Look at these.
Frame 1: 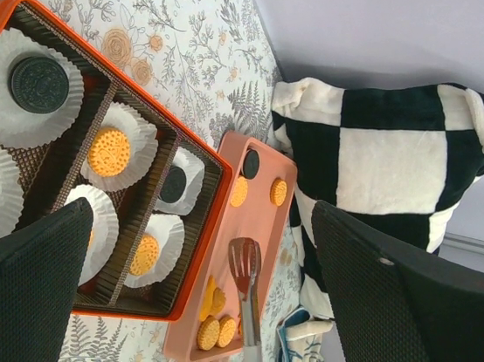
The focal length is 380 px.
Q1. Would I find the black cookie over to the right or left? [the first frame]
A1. left

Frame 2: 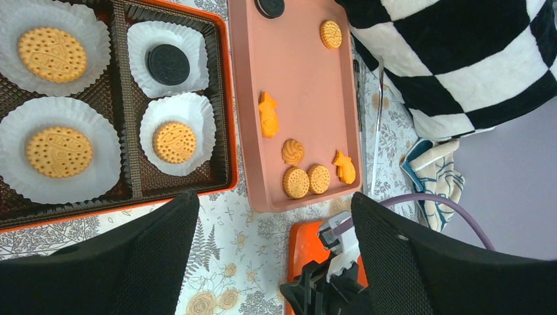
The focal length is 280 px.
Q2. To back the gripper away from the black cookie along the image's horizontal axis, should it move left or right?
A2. right

